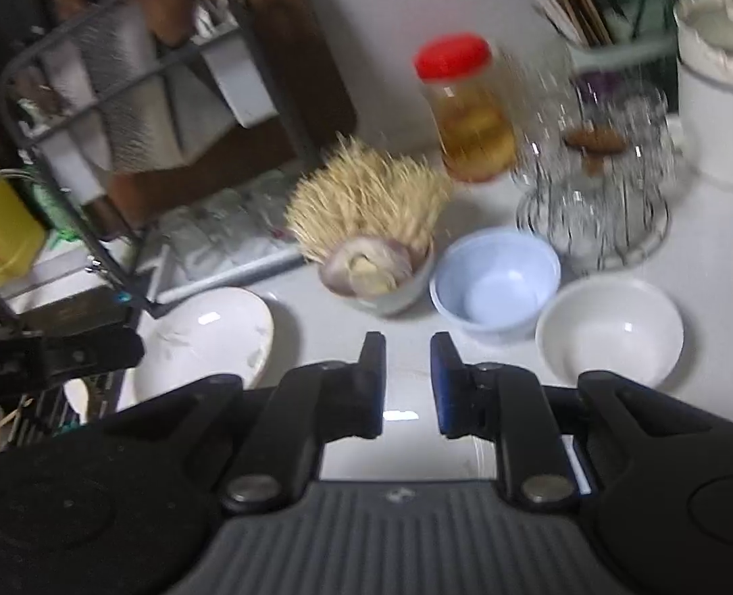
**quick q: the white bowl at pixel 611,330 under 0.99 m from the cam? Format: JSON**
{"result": true}

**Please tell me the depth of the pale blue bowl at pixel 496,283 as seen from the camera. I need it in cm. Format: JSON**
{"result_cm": 49.1}

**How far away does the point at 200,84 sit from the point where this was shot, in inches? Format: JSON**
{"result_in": 18.0}

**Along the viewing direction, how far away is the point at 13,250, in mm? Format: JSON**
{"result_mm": 769}

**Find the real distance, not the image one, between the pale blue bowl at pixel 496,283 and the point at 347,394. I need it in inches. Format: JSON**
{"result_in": 16.4}

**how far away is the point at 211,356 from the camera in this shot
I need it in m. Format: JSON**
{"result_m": 0.553}

